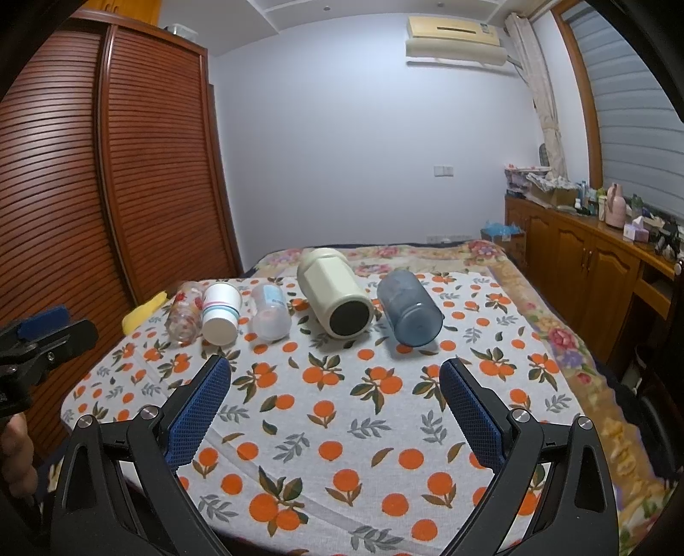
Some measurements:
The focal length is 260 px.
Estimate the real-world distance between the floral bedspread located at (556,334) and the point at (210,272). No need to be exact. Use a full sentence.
A string stretched from the floral bedspread located at (556,334) to the point at (210,272) would measure 153 centimetres.
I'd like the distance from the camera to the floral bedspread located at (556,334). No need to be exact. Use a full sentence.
The depth of the floral bedspread located at (556,334) is 62 centimetres.
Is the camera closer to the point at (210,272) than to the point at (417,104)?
yes
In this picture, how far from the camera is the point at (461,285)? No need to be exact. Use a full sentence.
The camera is separated from the point at (461,285) by 45 centimetres.
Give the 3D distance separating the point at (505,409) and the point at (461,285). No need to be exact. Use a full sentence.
The real-world distance between the point at (505,409) and the point at (461,285) is approximately 42 centimetres.
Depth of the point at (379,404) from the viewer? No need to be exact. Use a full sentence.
The distance from the camera to the point at (379,404) is 24 centimetres.
